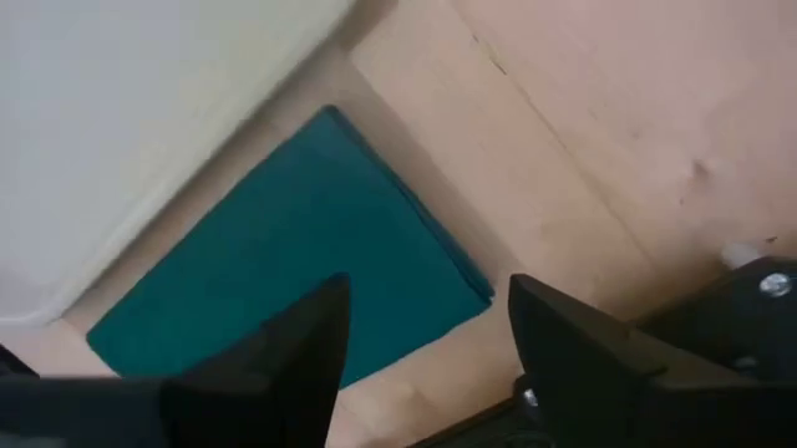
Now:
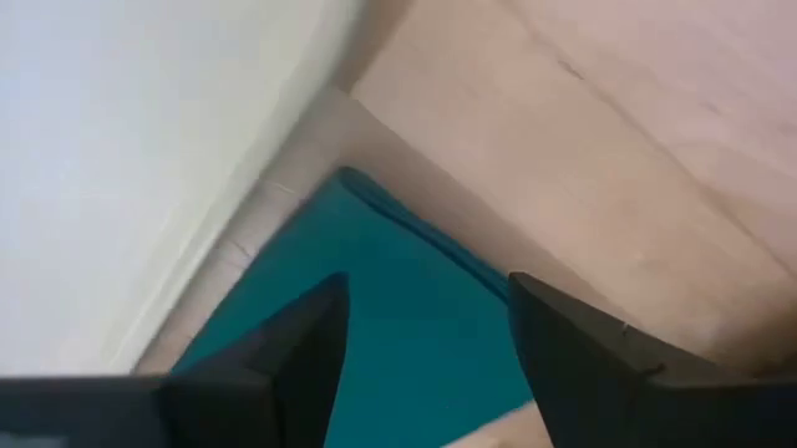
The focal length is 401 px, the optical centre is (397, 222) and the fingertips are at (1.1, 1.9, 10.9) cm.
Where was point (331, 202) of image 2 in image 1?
[322, 135]
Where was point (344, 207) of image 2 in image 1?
[332, 142]
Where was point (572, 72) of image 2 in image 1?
[499, 68]
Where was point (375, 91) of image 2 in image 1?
[366, 57]
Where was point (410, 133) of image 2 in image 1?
[385, 92]
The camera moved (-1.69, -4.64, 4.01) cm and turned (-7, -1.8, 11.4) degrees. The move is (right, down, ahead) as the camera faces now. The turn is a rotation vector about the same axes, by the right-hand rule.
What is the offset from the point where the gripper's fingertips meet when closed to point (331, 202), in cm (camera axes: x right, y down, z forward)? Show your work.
Match in image 1: (322, 135)
Lens distortion: small
Corrected for the turn = (322, 135) rotated by (7, 1.8, -11.4) degrees = (312, 99)
Shift in y = 99 - 202 = -103 px
Pixels from centre = 99 - 222 = -123 px
Depth = (focal length * move down - pixels from centre * move ahead) / shift = (401 * (-4.64) - (-123) * 4.01) / (-103) = (-1860.64 - (-493.23)) / (-103) = -1367.41 / (-103) = 13.3 cm
Right of the camera = (x - centre x) * depth / focal length = (331 - 397) * 13.3 / 401 = -2.2 cm
Down from the camera = (y - centre y) * depth / focal length = (202 - 222) * 13.3 / 401 = -0.7 cm
Offset = (right, down, depth) - fingertips = (-2.2, -0.7, 13.3) - (1.1, 1.9, 10.9) = (-3.3, -2.6, 2.4) cm
Between the fingers? no
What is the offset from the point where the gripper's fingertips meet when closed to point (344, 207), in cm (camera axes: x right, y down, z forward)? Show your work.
Match in image 1: (332, 142)
Lens distortion: small
Corrected for the turn = (332, 142) rotated by (7, 1.8, -11.4) degrees = (323, 104)
Shift in y = 104 - 207 = -103 px
Pixels from centre = 104 - 222 = -118 px
Depth = (focal length * move down - pixels from centre * move ahead) / shift = (401 * (-4.64) - (-118) * 4.01) / (-103) = (-1860.64 - (-473.18)) / (-103) = -1387.46 / (-103) = 13.5 cm
Right of the camera = (x - centre x) * depth / focal length = (344 - 397) * 13.5 / 401 = -1.8 cm
Down from the camera = (y - centre y) * depth / focal length = (207 - 222) * 13.5 / 401 = -0.5 cm
Offset = (right, down, depth) - fingertips = (-1.8, -0.5, 13.5) - (1.1, 1.9, 10.9) = (-2.9, -2.4, 2.6) cm
Between the fingers? no
